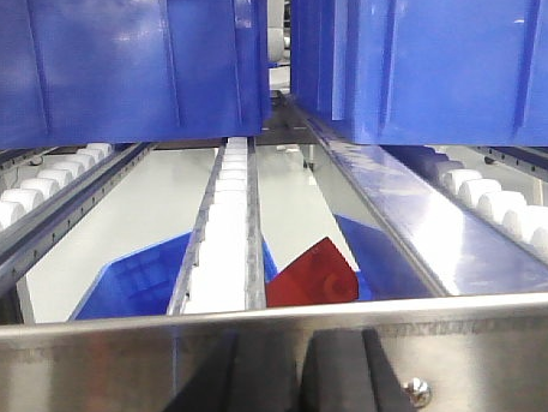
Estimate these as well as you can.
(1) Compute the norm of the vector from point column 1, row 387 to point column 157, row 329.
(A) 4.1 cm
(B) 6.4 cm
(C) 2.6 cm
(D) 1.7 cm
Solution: A
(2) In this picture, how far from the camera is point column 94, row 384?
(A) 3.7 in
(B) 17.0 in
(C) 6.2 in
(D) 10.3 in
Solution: C
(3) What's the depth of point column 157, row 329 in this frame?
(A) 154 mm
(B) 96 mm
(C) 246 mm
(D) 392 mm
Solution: A
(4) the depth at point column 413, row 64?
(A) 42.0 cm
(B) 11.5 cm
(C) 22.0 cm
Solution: A
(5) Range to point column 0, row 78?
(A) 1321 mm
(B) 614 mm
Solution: B
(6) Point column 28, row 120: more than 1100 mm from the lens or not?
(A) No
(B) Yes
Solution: A
